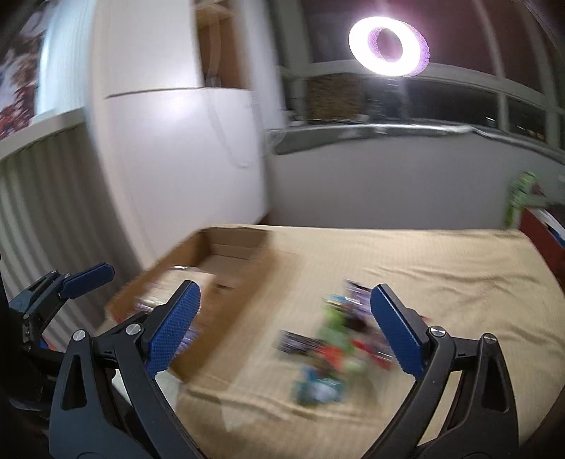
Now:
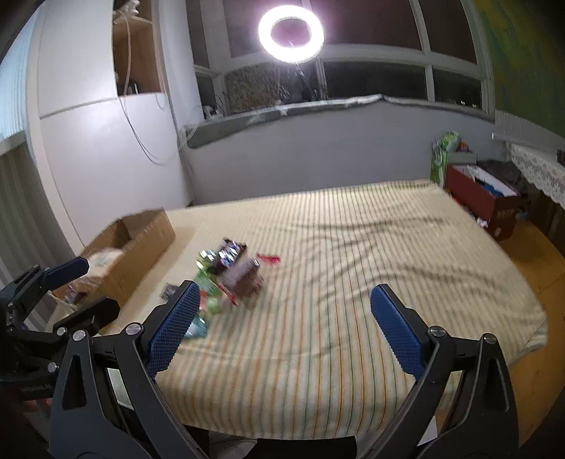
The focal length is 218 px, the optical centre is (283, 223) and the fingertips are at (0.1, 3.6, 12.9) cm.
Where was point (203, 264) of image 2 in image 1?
[335, 314]
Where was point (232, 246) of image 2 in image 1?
[364, 294]
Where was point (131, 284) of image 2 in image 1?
[227, 319]
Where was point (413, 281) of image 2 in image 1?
[520, 342]
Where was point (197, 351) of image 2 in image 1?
[339, 419]
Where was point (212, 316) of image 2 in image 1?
[353, 378]
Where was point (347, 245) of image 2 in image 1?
[469, 301]
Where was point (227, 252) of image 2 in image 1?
[361, 301]
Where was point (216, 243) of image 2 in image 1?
[335, 282]
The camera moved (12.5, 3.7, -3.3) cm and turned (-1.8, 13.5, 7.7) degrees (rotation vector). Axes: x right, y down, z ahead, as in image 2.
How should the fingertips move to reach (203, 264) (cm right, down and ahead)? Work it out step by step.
In image 1: (335, 314)
Lens distortion: too large to triangulate
Depth by eye ≈ 27.6 cm
Right of the camera ≈ -10.7 cm
Down from the camera ≈ 5.5 cm
From the fingertips = (right, down, depth) - fingertips = (-10.7, 5.5, 27.6) - (0.1, 3.6, 12.9) = (-10.8, 1.9, 14.7) cm
Between the fingers? no
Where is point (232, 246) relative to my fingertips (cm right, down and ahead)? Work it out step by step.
In image 1: (364, 294)
Lens distortion: too large to triangulate
Depth by eye ≈ 30.9 cm
Right of the camera ≈ -7.4 cm
Down from the camera ≈ 3.3 cm
From the fingertips = (right, down, depth) - fingertips = (-7.4, 3.3, 30.9) - (0.1, 3.6, 12.9) = (-7.5, -0.3, 18.0) cm
Between the fingers? no
